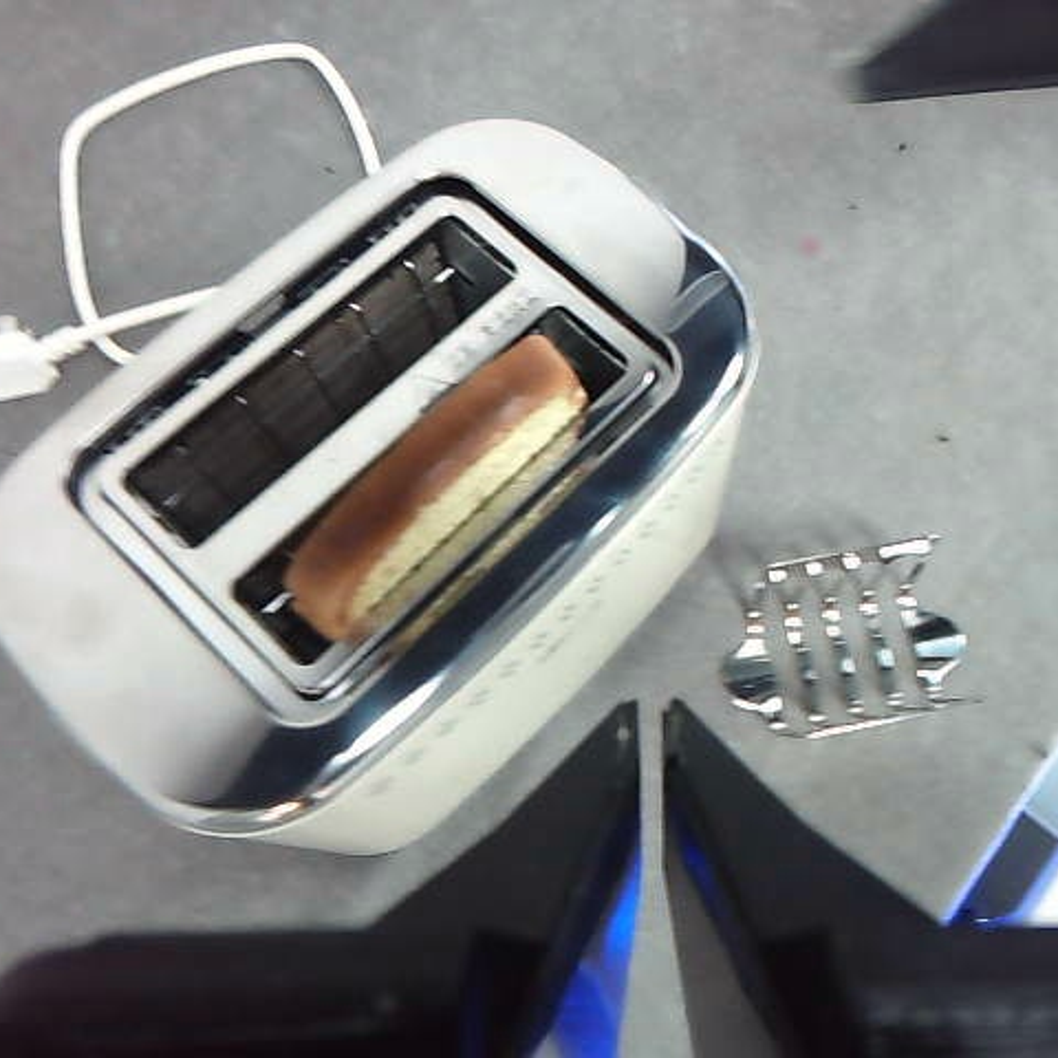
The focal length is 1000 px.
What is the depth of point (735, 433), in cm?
37.1
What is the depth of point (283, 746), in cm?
28.1
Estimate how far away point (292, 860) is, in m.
0.448
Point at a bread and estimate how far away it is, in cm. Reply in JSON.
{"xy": [426, 494], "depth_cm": 26.6}
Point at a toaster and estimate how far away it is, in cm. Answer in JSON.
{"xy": [173, 494], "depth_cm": 32.5}
